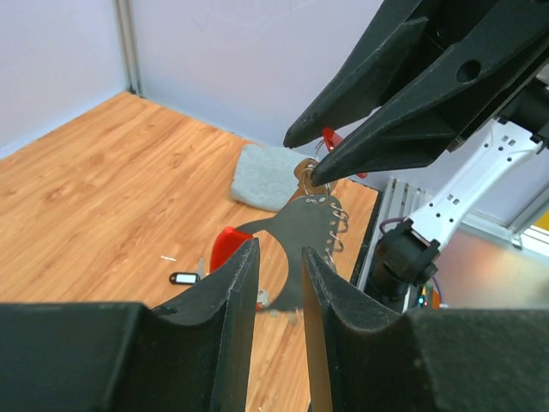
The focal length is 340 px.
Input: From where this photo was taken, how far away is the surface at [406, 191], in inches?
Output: 31.1 inches
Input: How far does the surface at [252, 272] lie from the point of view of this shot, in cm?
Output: 13.0 centimetres
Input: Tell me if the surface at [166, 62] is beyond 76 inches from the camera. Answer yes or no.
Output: no
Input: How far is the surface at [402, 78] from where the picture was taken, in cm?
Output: 18.8 centimetres
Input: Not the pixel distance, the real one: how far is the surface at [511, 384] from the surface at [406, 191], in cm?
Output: 81.1 centimetres
